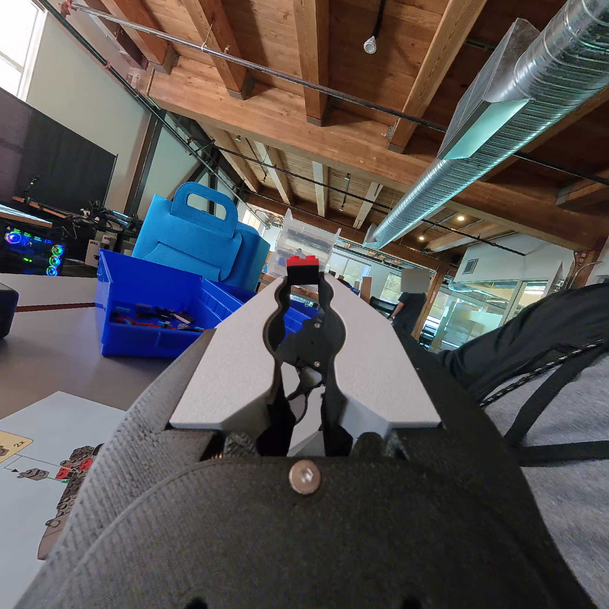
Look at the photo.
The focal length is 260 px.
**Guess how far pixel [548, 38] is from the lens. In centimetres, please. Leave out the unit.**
127.8

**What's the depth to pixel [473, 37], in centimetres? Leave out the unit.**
217.4

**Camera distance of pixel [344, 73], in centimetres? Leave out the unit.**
302.1

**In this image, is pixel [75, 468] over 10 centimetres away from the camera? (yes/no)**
Yes

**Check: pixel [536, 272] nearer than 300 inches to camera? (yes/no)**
Yes

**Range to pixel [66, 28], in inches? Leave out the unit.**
119.2

